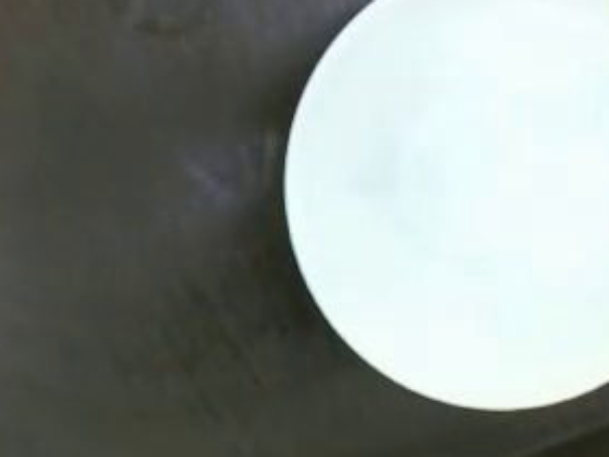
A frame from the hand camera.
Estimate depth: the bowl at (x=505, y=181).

18.8 cm

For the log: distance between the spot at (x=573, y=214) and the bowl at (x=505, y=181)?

2.0 cm

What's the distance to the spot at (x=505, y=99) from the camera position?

18.5 cm

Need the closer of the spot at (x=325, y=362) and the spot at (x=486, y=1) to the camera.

The spot at (x=486, y=1)

